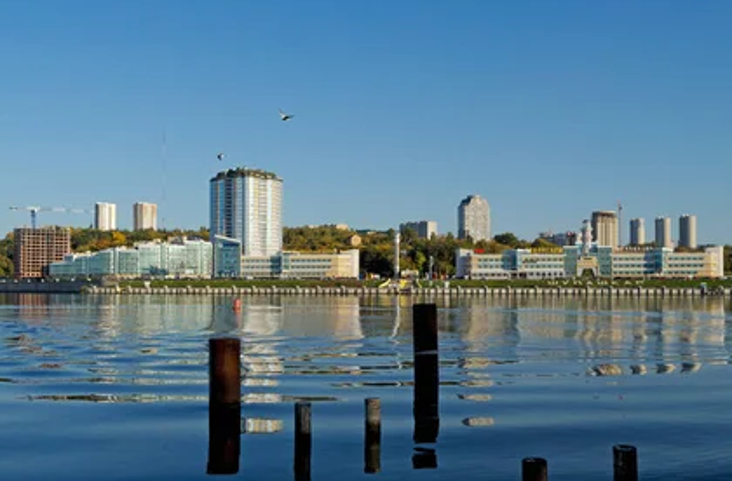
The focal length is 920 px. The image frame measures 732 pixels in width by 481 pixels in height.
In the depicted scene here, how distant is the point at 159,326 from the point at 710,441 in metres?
53.7

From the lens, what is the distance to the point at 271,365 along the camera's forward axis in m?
37.9

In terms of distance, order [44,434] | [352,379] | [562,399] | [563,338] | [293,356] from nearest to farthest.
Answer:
[44,434] → [562,399] → [352,379] → [293,356] → [563,338]

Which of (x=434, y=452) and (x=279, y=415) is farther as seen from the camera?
(x=279, y=415)

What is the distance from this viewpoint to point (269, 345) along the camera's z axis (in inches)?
1930

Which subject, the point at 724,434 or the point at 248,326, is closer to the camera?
the point at 724,434

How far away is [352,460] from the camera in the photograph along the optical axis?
1793 centimetres

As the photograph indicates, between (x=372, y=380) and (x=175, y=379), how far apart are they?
23.0 ft

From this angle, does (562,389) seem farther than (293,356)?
No

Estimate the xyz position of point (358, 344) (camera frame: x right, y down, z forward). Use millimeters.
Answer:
(-436, 5676, 50282)

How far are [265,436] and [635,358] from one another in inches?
1014

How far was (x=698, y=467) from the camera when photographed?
57.7ft

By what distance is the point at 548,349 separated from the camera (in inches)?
1856

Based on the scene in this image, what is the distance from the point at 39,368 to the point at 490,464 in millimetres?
24485

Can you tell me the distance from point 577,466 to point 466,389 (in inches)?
494

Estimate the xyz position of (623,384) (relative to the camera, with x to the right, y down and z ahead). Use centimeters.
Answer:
(874, 491, 3171)

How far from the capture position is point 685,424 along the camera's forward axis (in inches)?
901

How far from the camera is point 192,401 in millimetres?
26557

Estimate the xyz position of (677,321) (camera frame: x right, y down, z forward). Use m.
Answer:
(25.84, 6.78, 77.79)

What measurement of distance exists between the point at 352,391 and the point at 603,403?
7603 millimetres

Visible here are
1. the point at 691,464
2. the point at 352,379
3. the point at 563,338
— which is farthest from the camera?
the point at 563,338

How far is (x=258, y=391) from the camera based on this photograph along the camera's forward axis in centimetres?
2914

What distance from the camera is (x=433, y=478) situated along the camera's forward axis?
647 inches
